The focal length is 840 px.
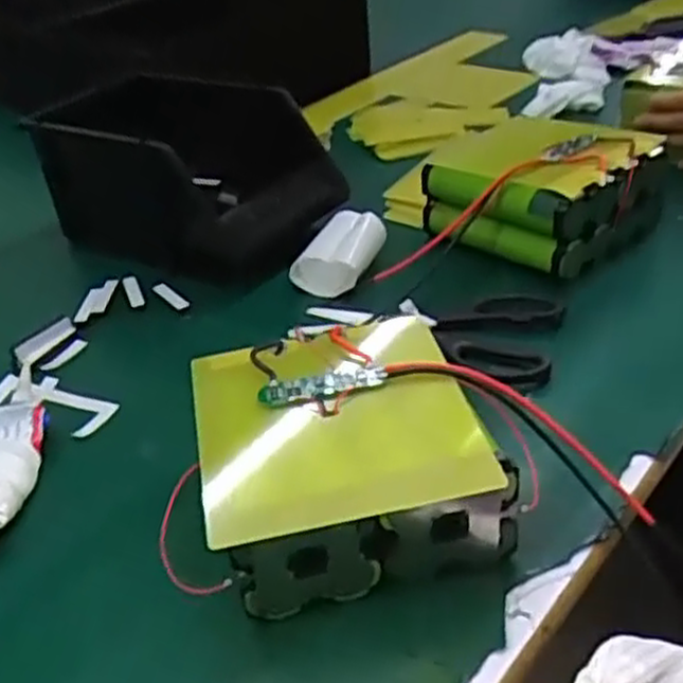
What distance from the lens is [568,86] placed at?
3.041ft

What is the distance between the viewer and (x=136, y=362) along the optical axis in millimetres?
598

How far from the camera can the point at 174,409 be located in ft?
1.804

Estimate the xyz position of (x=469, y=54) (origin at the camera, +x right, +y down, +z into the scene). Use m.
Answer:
(0.166, -0.373, 1.098)

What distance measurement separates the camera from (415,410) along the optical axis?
16.44 inches

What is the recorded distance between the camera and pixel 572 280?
0.630 metres

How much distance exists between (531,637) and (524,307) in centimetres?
26.8

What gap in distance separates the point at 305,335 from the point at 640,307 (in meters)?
0.247

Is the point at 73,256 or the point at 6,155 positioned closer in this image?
the point at 73,256

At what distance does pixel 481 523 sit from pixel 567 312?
0.215 m

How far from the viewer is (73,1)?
1290 millimetres

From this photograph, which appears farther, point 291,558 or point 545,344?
point 545,344

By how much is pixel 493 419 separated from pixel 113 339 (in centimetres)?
32.4

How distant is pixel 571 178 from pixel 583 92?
34.8cm

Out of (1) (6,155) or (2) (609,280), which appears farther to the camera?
(1) (6,155)

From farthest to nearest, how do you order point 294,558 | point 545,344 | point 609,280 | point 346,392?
point 609,280 → point 545,344 → point 346,392 → point 294,558

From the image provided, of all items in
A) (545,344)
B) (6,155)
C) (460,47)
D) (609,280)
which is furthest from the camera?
(6,155)

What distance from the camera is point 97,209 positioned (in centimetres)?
69.6

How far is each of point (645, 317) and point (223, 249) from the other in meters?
0.327

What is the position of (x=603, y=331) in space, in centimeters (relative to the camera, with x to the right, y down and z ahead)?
(18.3, -0.7, 59.1)

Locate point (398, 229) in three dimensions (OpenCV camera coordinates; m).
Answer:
(0.051, -0.100, 0.752)

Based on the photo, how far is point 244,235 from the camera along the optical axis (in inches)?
26.25

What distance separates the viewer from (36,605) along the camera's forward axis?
1.354 ft
